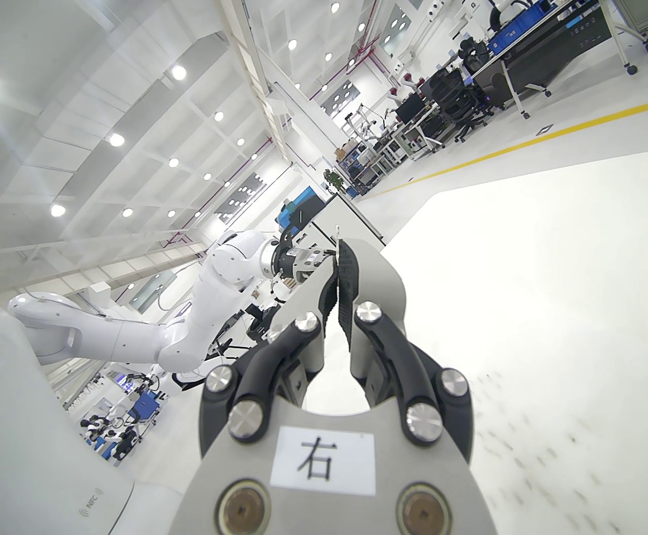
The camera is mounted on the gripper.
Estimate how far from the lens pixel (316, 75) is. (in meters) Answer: 5.57 meters
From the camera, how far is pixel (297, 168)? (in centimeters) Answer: 633 centimeters
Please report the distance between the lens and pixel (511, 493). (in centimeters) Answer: 15 centimeters
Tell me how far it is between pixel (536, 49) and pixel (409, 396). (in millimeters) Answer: 3608 millimeters
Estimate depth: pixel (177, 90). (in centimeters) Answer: 330 centimeters
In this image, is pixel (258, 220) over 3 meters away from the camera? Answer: Yes
